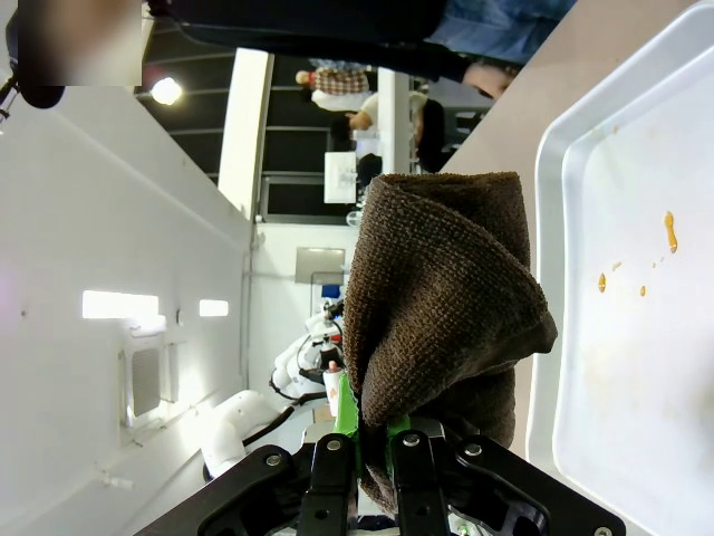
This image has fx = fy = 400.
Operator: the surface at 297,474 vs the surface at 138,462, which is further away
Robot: surface at 138,462
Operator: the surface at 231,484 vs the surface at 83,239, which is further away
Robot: surface at 83,239
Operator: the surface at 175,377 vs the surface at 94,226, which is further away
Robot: surface at 175,377
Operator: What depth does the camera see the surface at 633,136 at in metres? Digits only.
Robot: 0.26
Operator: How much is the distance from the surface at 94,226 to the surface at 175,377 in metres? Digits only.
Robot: 1.70
